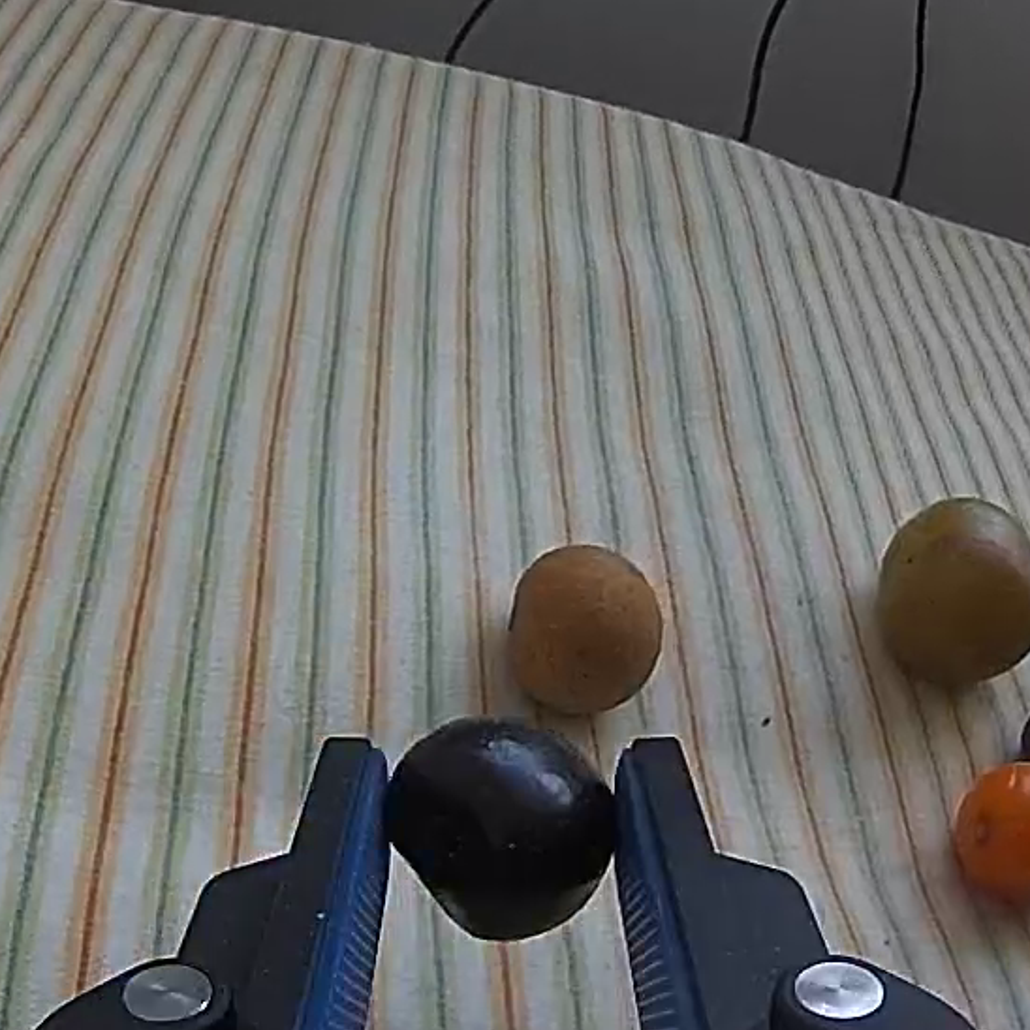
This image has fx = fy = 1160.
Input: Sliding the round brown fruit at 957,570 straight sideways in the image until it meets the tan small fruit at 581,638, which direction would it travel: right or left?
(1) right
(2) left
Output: 2
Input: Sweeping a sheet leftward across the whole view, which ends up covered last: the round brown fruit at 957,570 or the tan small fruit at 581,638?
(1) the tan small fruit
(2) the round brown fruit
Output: 1
